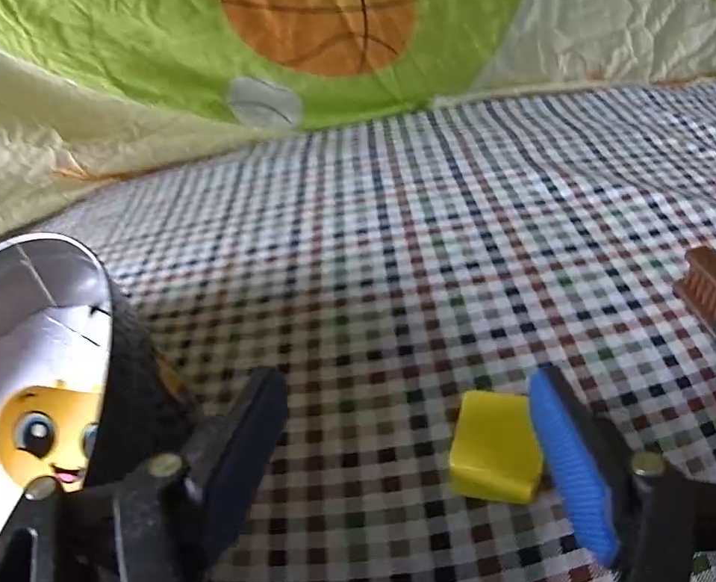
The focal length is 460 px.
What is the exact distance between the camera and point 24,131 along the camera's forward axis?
0.336 meters

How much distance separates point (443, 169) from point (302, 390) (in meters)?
0.193

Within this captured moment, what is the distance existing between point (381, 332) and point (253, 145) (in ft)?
0.885

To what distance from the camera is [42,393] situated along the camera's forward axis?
128mm

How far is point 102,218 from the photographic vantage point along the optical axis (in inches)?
14.20

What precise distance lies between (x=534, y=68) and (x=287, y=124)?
23.8 cm

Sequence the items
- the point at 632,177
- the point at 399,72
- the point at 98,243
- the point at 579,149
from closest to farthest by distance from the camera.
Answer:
the point at 632,177 < the point at 579,149 < the point at 98,243 < the point at 399,72

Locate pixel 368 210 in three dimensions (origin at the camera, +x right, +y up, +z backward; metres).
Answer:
(0.006, 0.051, -0.287)

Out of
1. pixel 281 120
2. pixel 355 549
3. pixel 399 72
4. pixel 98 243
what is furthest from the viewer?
pixel 281 120

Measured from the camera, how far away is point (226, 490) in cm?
8.0

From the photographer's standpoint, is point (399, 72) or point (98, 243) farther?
point (399, 72)

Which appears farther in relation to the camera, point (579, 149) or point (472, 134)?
point (472, 134)

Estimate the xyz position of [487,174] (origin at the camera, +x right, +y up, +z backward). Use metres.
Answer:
(0.087, 0.079, -0.295)

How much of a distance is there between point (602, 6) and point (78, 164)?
20.60 inches

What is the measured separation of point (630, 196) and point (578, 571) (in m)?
0.223

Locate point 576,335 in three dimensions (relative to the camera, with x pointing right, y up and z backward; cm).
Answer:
(9.5, -2.1, -18.3)

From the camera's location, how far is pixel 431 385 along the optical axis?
0.180m

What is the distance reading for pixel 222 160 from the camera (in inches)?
15.40

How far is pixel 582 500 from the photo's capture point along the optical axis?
0.243 feet

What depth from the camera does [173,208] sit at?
344 millimetres

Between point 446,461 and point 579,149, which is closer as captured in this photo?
point 446,461

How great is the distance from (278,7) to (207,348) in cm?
26.0

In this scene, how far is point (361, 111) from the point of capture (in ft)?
1.271
